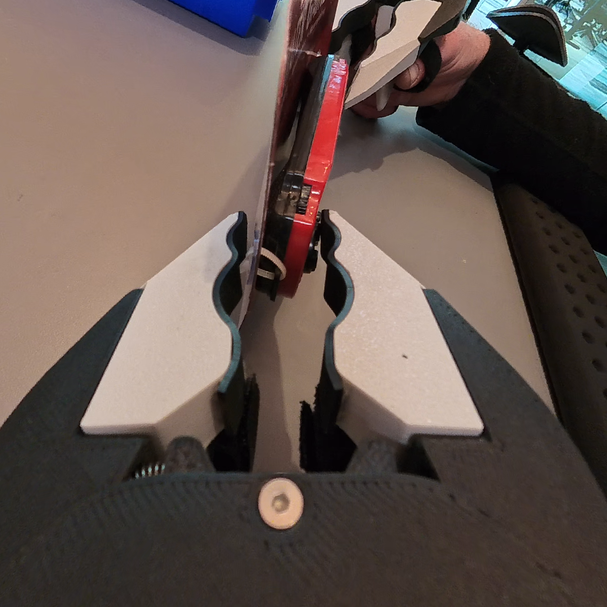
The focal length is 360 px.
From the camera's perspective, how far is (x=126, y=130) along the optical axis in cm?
21.1

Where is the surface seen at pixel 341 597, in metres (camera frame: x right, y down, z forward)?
(0.004, 0.033, 0.047)

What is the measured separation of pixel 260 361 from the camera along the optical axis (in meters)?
0.190

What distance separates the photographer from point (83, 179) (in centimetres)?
18.6

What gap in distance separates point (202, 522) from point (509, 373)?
61 millimetres

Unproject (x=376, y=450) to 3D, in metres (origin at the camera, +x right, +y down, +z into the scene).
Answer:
(0.011, 0.023, 0.063)

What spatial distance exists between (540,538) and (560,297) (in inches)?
11.70

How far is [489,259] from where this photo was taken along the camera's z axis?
1.049ft

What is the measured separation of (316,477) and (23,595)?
0.037 m

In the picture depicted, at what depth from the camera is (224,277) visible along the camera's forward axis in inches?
3.82

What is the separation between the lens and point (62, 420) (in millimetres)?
65

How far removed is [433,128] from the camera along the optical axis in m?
0.365

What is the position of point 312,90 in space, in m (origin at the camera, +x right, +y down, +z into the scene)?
(0.004, -0.096, 0.149)

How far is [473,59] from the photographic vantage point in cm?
30.0

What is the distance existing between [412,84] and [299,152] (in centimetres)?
17.4

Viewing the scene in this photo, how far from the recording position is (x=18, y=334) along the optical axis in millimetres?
147
